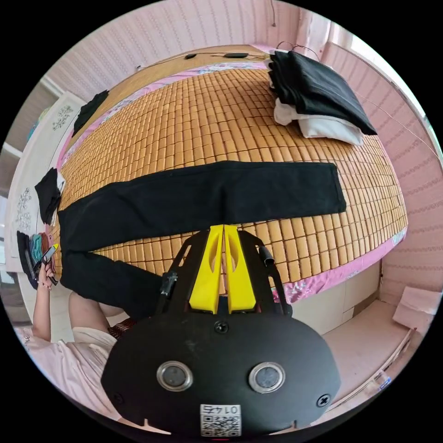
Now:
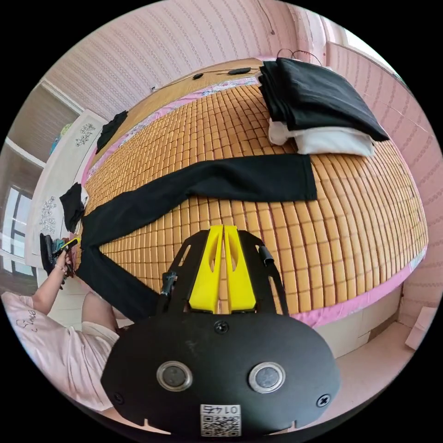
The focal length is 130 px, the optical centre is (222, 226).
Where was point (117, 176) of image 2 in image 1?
[100, 153]
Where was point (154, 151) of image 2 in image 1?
[147, 123]
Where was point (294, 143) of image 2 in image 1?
[297, 126]
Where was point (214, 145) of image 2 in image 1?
[219, 118]
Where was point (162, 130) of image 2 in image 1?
[155, 103]
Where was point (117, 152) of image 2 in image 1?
[98, 129]
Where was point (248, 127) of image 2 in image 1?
[252, 106]
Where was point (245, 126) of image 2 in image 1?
[249, 105]
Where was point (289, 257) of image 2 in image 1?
[299, 222]
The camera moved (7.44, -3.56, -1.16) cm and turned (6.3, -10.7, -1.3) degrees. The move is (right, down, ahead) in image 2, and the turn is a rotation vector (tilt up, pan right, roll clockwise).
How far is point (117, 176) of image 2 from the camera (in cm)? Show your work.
Same point in image 1: (100, 153)
Lens distortion: too large to triangulate
Depth ≈ 48.8 cm
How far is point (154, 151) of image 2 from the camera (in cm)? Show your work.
Same point in image 1: (147, 123)
Lens distortion: too large to triangulate
Depth ≈ 41.7 cm
